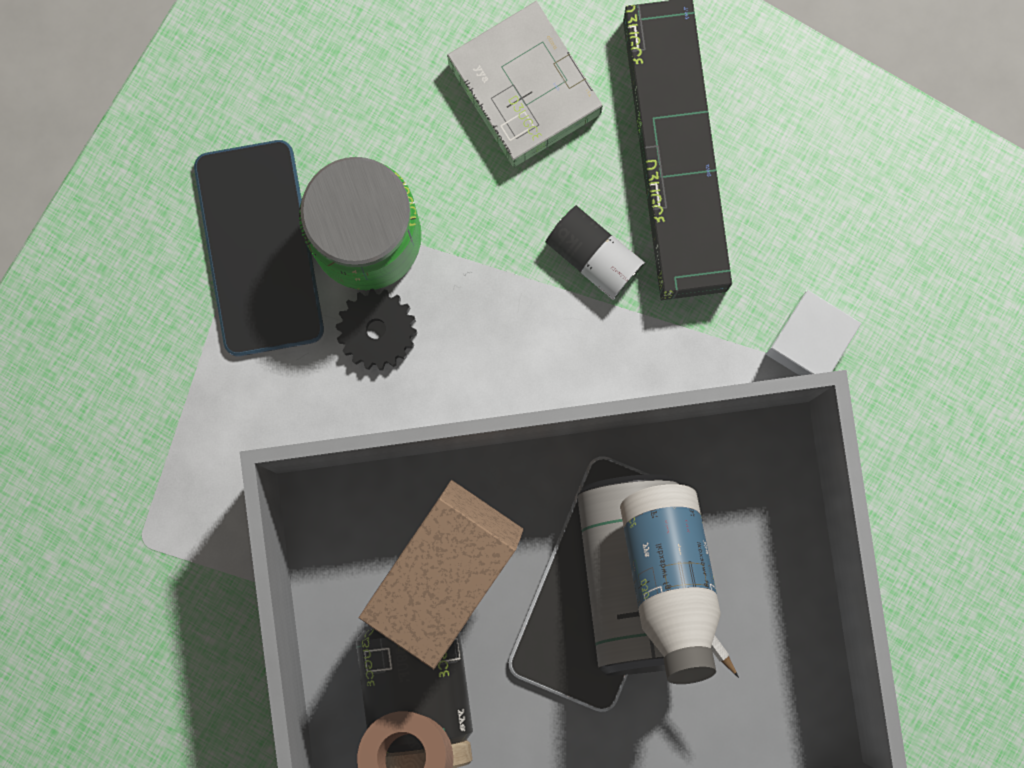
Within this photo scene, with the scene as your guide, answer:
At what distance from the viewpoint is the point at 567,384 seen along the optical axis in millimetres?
1389

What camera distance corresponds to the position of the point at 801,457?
1.380 m

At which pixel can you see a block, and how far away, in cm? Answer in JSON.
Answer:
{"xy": [813, 336], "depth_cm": 135.6}

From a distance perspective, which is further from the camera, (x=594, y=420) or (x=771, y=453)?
(x=771, y=453)

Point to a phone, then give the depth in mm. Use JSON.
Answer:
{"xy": [258, 248], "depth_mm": 1391}

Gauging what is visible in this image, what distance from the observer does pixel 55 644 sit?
1.373 meters

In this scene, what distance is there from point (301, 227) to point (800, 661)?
43.9cm

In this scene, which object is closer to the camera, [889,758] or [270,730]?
[889,758]

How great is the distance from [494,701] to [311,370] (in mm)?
255

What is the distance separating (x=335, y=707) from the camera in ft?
4.479

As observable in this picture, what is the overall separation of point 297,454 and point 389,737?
188mm

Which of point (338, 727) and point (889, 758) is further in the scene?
point (338, 727)

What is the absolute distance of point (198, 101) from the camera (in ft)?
4.626

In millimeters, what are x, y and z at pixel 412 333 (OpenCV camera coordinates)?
(-67, -34, 1380)

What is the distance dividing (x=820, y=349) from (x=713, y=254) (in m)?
0.095

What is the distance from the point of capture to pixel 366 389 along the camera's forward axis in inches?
54.69

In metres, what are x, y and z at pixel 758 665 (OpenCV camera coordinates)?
(0.165, 0.188, 1.367)

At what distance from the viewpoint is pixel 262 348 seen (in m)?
1.384

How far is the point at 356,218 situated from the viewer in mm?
1299
